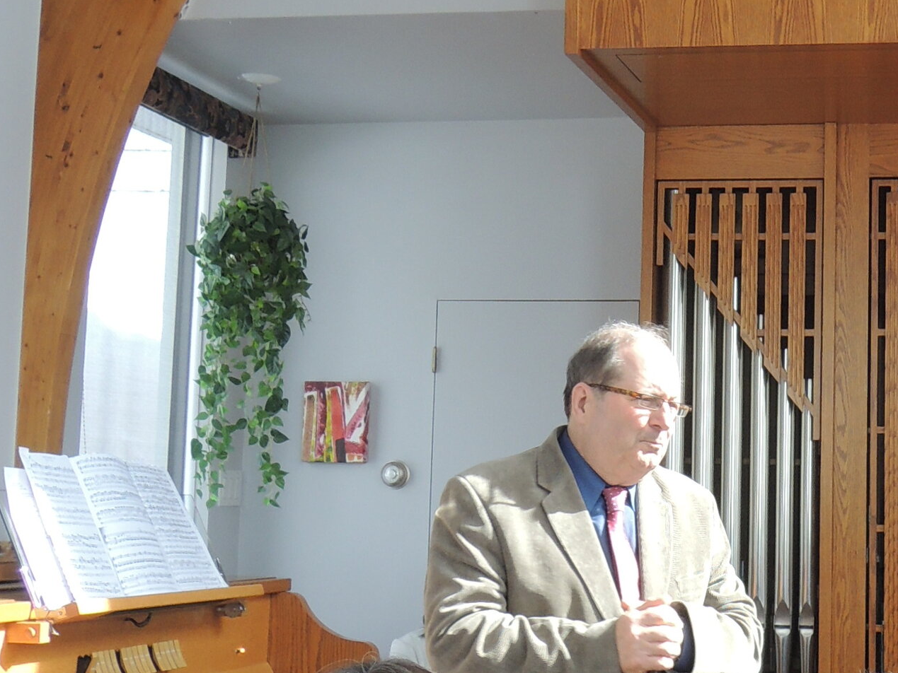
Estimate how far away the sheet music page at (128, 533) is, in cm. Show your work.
Endpoints: (104, 455), (142, 595)
Real span: about 29.5 cm
Span in pixels = sqrt((142 - 104)^2 + (595 - 455)^2) = 145 px
Focal length: about 1850 px
Depth = focal length * real span / span in pixels = 1850 * 29.5 / 145 = 376.4 cm
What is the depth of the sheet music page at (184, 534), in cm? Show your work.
Endpoints: (135, 463), (201, 588)
Real span: about 30.6 cm
Span in pixels = sqrt((201 - 135)^2 + (588 - 463)^2) = 141 px
Depth = focal length * real span / span in pixels = 1850 * 30.6 / 141 = 401.5 cm
